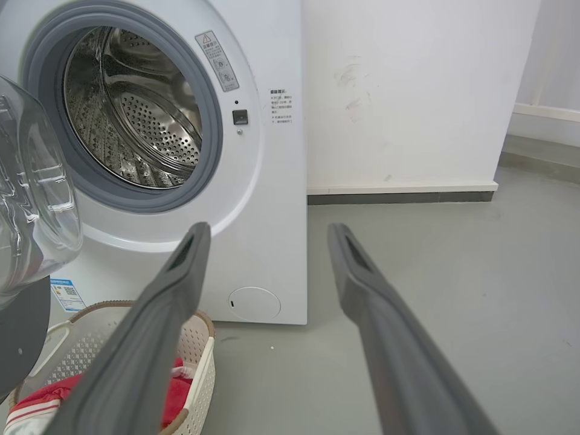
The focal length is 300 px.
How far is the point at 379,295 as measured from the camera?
0.269 ft

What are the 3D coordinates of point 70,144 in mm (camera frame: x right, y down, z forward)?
(-416, -138, 528)

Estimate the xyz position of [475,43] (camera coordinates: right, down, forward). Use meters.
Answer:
(0.525, -0.494, 0.878)

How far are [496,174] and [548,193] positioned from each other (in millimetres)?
194

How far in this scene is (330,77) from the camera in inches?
37.37

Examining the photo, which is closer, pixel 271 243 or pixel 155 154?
pixel 271 243

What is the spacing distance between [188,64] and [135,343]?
0.441 m

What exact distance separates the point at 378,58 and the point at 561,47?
931 millimetres

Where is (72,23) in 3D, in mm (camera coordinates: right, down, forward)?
(-313, -280, 394)

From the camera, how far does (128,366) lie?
0.207ft

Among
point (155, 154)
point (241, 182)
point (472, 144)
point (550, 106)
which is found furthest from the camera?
point (550, 106)

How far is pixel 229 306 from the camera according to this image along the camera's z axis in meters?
0.650

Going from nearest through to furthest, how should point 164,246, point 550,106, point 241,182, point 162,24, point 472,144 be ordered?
point 162,24
point 241,182
point 164,246
point 472,144
point 550,106

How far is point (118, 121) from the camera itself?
79.7 centimetres

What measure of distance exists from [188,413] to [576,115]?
1.773 metres

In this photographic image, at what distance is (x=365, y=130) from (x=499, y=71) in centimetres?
40.5

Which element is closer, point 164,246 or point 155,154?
point 164,246

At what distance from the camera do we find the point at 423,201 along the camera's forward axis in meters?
1.149

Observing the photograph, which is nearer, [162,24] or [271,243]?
[162,24]

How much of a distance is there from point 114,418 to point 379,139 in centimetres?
108.5

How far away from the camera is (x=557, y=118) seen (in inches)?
53.37

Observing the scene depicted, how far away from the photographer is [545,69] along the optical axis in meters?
1.310

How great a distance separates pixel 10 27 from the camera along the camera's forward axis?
1.302ft
